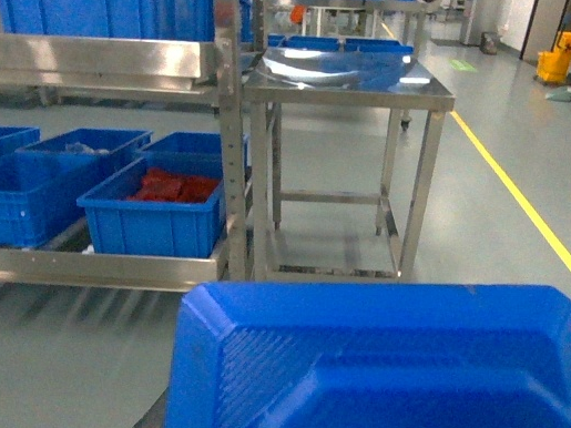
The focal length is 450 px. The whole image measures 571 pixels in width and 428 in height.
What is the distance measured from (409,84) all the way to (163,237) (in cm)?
79.6

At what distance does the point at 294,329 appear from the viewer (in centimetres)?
7.1

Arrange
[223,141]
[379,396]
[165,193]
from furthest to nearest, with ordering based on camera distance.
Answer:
[165,193], [223,141], [379,396]

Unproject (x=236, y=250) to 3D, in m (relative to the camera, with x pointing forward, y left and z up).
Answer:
(1.342, 0.143, -0.108)

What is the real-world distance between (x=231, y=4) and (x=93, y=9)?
0.280 m

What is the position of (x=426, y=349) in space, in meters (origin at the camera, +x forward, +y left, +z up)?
(0.069, -0.022, -0.021)

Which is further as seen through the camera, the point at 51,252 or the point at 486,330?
the point at 51,252

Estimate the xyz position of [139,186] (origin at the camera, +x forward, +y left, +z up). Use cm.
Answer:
(155.4, 49.4, 9.1)

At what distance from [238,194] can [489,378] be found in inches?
47.11

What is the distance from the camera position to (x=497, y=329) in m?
0.070

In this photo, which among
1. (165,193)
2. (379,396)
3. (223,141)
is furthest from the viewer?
(165,193)

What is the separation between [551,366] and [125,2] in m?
1.027

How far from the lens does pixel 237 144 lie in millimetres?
1167

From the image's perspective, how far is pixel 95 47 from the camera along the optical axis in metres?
0.941

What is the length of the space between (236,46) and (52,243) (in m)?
0.756

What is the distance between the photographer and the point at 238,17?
41.44 inches

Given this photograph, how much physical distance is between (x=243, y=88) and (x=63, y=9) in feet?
1.378

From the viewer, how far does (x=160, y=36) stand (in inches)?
38.05

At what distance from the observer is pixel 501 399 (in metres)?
0.059

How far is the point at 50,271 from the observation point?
125.7cm

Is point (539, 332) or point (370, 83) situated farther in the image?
point (370, 83)

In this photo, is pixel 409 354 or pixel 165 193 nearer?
pixel 409 354

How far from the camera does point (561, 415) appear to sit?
5.8 cm
